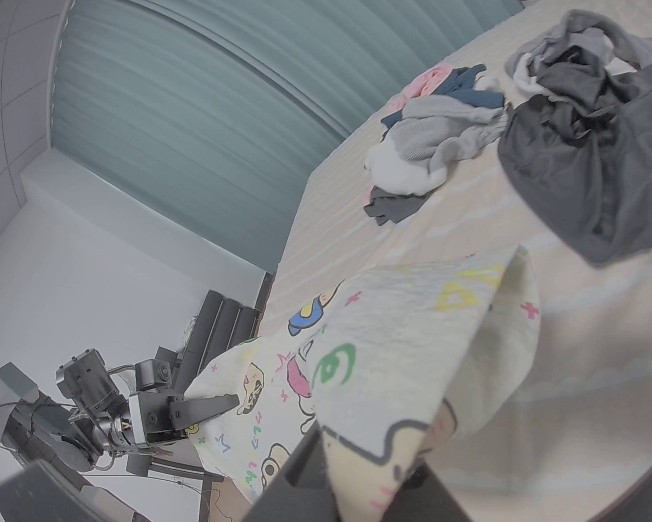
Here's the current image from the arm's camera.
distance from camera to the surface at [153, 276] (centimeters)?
175.9
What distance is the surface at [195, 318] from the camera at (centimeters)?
183.4
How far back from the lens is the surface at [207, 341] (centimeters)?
177.2
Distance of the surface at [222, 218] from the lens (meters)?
2.001
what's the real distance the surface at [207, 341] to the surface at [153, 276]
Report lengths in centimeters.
75.3
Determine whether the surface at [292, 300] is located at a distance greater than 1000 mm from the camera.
nope
